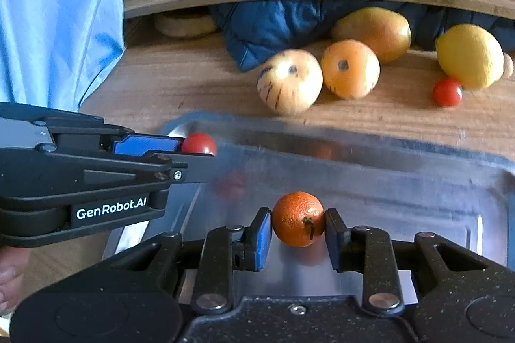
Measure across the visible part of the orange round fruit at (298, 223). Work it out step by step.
Actual size ≈ 2.6 cm
Edge pixels: (298, 191), (298, 247)
Size in the image = 247 − 191 = 56 px
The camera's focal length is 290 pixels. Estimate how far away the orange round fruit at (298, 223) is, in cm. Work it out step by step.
Depth = focal length × actual size / size in the image = 290 × 2.6 / 56 = 13.5 cm
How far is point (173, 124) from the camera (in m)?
0.231
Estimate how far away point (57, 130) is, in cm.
12.6
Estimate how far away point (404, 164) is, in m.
0.194
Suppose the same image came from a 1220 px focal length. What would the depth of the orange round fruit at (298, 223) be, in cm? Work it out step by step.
Depth = focal length × actual size / size in the image = 1220 × 2.6 / 56 = 56.6 cm
